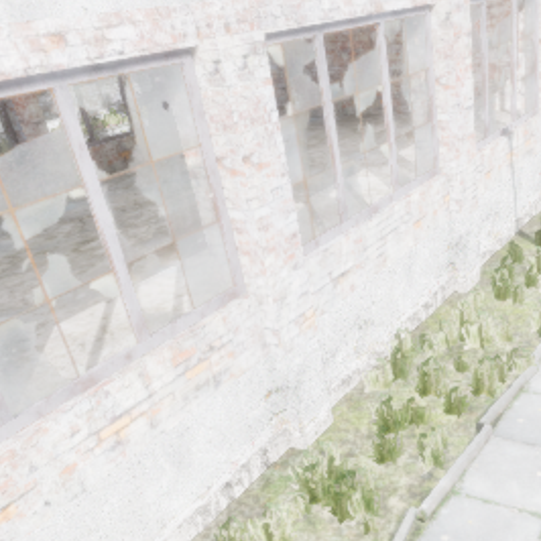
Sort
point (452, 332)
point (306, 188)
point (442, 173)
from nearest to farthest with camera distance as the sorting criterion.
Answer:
point (452, 332) → point (442, 173) → point (306, 188)

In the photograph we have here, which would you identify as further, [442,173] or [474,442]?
[442,173]

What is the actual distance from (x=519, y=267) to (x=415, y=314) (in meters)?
2.66

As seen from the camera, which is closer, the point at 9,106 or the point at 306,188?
the point at 306,188

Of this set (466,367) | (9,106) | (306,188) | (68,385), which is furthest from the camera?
(9,106)

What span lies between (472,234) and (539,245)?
6.10 ft

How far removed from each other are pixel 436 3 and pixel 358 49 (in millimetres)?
11414

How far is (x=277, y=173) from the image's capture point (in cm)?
646

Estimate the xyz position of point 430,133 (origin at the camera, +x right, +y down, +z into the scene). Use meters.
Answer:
(2.39, -1.96, 9.72)

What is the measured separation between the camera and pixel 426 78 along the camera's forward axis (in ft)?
31.1

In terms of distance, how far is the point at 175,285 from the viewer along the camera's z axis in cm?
934

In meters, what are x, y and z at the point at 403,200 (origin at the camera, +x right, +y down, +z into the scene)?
(1.83, -0.90, 8.80)

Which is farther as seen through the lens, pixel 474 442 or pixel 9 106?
pixel 9 106

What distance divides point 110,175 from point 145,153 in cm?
149

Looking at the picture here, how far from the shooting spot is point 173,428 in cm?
590

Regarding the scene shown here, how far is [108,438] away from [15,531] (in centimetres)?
95

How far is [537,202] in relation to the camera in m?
13.2

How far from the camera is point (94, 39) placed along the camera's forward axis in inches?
203

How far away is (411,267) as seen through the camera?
9143 mm

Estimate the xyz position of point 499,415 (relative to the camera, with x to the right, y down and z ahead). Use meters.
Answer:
(2.62, 1.64, 6.96)

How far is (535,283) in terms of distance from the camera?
389 inches

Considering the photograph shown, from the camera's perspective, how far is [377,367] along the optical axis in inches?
337

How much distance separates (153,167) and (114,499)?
13174 mm
